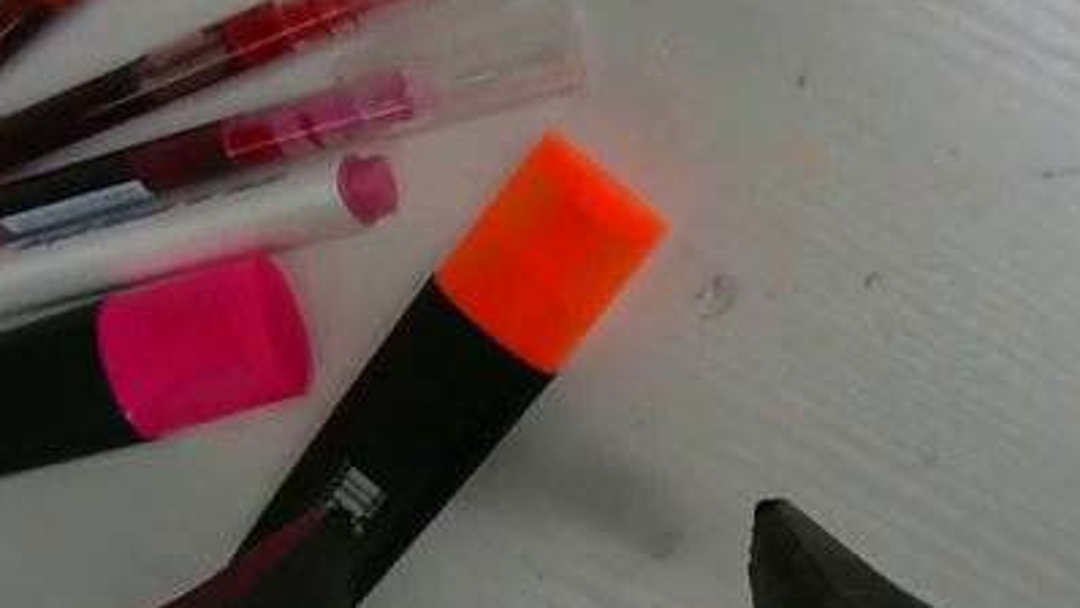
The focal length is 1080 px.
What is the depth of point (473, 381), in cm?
18.5
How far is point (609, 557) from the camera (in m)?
0.200
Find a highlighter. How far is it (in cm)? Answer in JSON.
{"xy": [565, 237], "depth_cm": 17.9}
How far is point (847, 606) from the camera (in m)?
0.102
